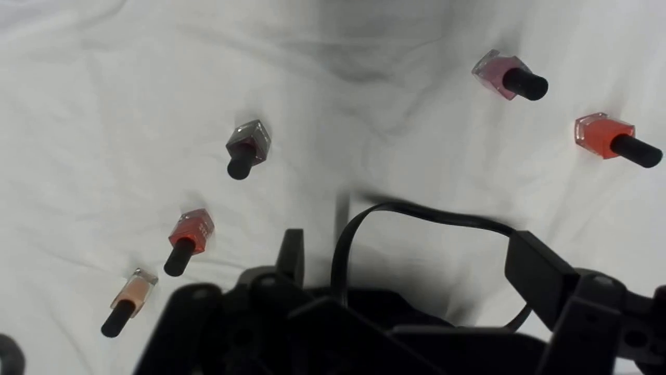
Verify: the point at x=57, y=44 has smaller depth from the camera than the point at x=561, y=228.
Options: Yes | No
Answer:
Yes
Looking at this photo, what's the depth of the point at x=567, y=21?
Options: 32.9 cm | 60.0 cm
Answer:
32.9 cm
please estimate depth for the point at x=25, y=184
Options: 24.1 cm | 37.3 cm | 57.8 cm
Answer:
37.3 cm
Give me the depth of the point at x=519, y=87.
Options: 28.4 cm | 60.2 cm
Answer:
28.4 cm
